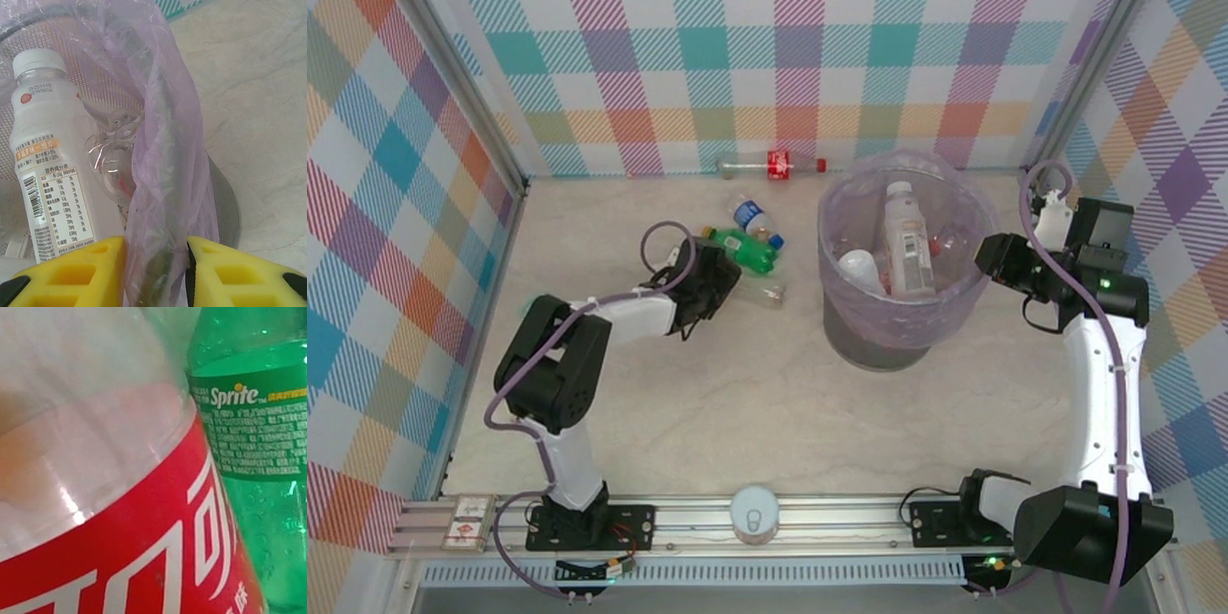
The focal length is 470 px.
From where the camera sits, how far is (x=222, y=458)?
129 millimetres

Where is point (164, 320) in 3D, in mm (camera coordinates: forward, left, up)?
(151, -3, 44)

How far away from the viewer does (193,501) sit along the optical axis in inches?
2.76

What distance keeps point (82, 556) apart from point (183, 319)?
11.5 centimetres

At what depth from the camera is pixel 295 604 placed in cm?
12.8

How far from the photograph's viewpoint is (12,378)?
4.22 inches

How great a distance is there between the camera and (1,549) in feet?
0.19

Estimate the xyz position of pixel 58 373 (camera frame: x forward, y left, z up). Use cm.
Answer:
(11.2, 2.3, 2.1)

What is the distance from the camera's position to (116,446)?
0.07 meters

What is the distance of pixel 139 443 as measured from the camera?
0.220 feet

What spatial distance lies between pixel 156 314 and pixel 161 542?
0.10m

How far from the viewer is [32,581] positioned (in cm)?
5.9

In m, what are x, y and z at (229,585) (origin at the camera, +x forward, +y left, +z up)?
(0.076, -0.012, -0.020)

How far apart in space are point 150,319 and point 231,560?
0.09 metres

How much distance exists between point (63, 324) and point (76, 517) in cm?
7.1

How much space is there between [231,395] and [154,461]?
0.206ft

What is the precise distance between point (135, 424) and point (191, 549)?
20 millimetres

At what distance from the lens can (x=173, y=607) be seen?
0.07 meters
